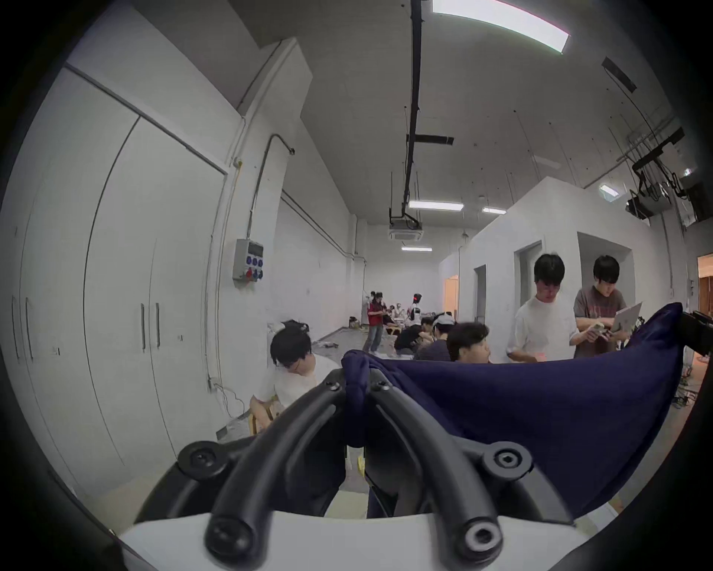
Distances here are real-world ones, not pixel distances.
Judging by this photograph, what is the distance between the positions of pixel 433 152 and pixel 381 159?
152.3cm

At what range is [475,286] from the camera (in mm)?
4927

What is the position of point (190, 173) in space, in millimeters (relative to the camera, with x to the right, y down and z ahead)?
(-1192, -814, 1065)

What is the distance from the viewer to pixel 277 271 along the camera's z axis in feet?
12.391

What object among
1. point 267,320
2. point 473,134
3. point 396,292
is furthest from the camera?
point 396,292

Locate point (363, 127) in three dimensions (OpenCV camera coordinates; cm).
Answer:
(17.3, -379.2, 414.0)

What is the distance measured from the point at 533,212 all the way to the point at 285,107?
3.865m

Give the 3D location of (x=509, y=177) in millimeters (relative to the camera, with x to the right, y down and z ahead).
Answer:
(4925, -3508, 5059)

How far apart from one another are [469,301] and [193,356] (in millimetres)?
5933

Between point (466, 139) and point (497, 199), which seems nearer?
point (466, 139)

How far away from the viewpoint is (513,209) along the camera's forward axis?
290.1 centimetres

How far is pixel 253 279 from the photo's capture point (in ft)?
6.035

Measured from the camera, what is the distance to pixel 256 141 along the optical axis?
1732 millimetres

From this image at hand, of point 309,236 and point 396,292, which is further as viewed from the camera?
point 396,292

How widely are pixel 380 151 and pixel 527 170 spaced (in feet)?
15.004

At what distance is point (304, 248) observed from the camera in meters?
4.899

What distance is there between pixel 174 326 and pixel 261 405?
79.0 cm

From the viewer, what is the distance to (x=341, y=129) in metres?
4.253

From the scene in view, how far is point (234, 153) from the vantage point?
58.27 inches

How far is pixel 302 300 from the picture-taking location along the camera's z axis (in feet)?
16.254

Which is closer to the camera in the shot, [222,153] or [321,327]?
[222,153]

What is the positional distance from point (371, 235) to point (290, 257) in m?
5.270

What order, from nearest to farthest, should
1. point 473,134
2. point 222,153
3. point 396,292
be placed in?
point 222,153, point 473,134, point 396,292
